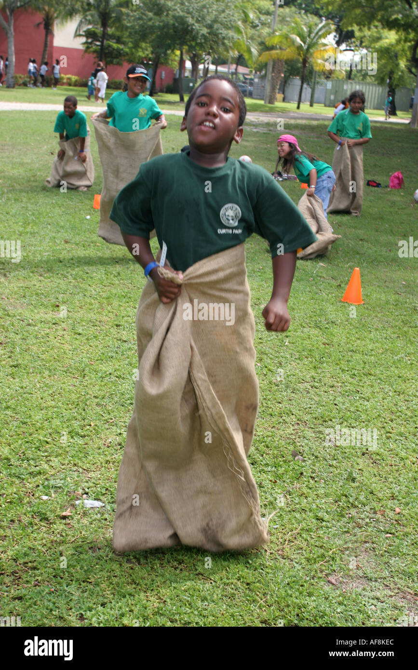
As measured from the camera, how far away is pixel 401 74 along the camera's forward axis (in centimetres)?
4472

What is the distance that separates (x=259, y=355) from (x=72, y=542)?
8.86 feet

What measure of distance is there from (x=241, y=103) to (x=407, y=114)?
56.7 metres

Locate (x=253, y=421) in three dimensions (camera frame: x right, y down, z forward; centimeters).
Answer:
(22, 43, 311)

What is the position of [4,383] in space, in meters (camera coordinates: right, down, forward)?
(-1.52, 0.36, 4.66)

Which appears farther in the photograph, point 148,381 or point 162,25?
point 162,25

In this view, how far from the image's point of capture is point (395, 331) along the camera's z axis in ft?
20.5

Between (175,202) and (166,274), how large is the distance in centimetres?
32

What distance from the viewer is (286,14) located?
60.3m

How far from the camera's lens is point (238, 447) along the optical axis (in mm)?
2943

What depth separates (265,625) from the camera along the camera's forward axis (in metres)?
2.77

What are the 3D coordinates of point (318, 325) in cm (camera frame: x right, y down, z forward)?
(110, -9, 626)

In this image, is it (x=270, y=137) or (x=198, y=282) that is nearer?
(x=198, y=282)

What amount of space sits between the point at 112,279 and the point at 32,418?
303 centimetres

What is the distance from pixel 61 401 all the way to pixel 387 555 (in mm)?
2415

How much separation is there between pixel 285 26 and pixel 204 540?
5720cm

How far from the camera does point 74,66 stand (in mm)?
47062

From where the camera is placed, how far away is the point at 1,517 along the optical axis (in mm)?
3297

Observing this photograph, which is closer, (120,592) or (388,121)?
(120,592)

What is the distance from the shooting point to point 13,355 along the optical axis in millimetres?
5121

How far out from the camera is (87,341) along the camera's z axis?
545 centimetres

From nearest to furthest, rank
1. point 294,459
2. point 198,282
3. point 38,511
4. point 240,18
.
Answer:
point 198,282
point 38,511
point 294,459
point 240,18

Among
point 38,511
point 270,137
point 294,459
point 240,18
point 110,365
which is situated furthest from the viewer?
point 240,18
